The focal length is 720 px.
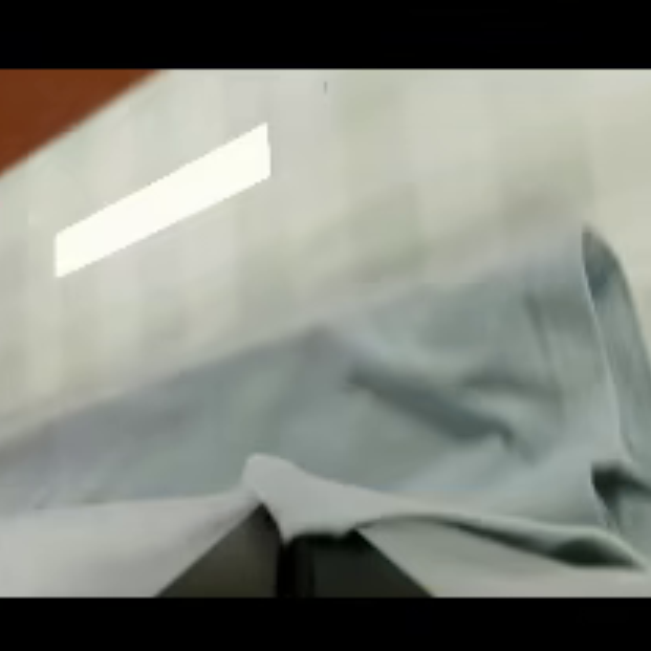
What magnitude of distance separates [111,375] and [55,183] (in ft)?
0.540

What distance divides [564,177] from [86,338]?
0.311 metres

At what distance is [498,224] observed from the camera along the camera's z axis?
33.0cm

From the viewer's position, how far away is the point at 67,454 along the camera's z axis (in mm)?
461

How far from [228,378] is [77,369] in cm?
13.2

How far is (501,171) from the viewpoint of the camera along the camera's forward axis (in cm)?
33.3

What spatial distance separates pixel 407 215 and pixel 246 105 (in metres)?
0.138

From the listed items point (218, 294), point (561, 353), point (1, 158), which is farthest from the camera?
point (1, 158)

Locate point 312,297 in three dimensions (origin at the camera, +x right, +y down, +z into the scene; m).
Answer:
(-0.007, -0.015, 0.379)

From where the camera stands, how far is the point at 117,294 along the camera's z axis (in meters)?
0.464

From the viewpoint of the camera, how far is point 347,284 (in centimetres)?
36.7

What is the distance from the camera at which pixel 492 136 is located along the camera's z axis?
0.339 m

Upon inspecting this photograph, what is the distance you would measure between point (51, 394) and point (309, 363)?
0.694 ft

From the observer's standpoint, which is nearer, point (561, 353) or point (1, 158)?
point (561, 353)

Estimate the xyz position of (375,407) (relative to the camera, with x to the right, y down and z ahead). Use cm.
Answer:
(2.4, 3.9, 34.7)

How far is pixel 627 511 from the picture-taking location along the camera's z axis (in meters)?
0.280

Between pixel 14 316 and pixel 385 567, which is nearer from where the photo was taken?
pixel 385 567

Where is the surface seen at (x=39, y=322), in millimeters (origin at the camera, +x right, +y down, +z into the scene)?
(-204, -2, 504)

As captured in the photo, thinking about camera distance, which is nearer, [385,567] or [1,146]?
[385,567]

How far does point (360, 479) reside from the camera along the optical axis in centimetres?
34.2

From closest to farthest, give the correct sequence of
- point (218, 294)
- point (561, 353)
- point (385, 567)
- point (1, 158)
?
point (385, 567), point (561, 353), point (218, 294), point (1, 158)

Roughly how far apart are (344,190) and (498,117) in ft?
0.270

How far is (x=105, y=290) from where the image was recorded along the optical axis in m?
0.471
